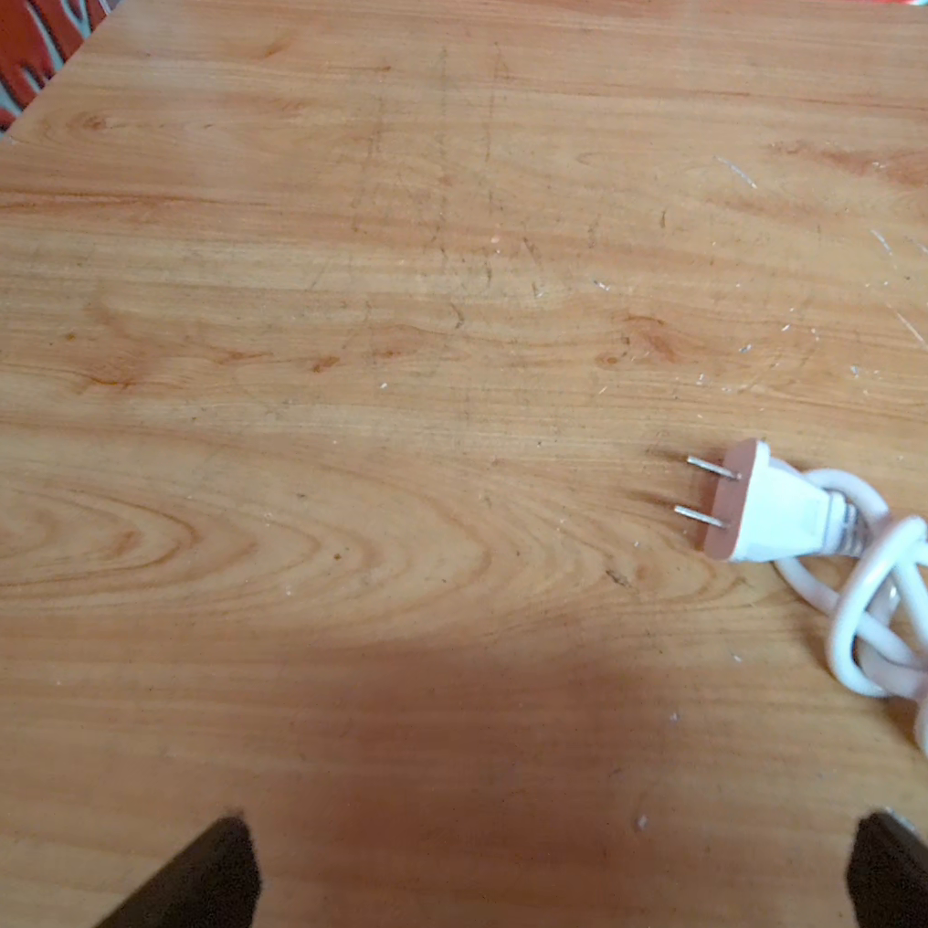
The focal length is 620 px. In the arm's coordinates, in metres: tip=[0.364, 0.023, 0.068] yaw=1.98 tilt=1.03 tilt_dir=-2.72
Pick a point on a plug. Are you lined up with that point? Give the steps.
Plug: at (777, 519)
Where the gripper would land, going straight down: (548, 872)
Offset right in the picture ≈ 0.060 m
Offset up in the picture ≈ 0.074 m
Picture right, in the arm's axes = (cos(yaw), sin(yaw)) = (cos(1.98), sin(1.98)) = (-0.398, 0.917)
Picture up, in the arm's axes = (-sin(yaw), cos(yaw)) = (-0.917, -0.398)
Move = offset right * picture right + offset up * picture up = 0.060 * (-0.398, 0.917) + 0.074 * (-0.917, -0.398) = (-0.092, 0.026) m
Target = tip + move = (0.364, 0.023) + (-0.092, 0.026) = (0.272, 0.049) m
Distance to move = sqrt((-0.092)^2 + 0.026^2) = 0.096 m
Lined up (within 0.02 m)? 0.096 >= 0.02, so no
